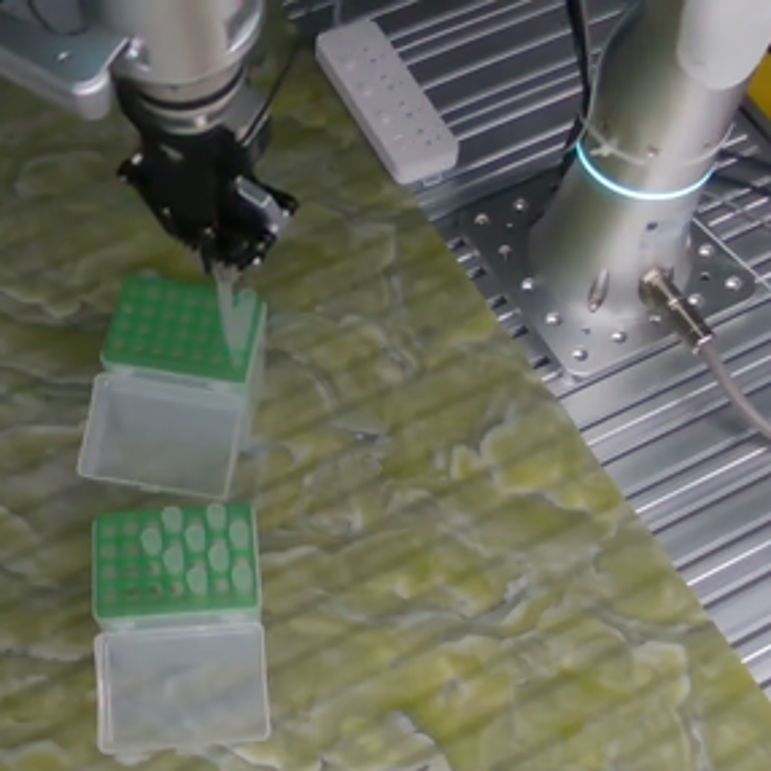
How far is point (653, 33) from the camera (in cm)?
94.6
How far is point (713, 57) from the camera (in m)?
0.93
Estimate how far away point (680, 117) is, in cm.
99.3
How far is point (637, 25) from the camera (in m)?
0.96
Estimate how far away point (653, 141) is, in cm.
102.1
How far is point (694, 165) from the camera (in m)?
1.05
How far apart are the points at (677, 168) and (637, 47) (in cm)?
12.0
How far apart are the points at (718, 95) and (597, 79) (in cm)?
10.6
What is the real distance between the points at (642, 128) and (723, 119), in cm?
6.7
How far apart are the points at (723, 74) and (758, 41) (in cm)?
3.3
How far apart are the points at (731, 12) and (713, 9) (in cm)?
1.6
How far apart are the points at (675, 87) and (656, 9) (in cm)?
6.7
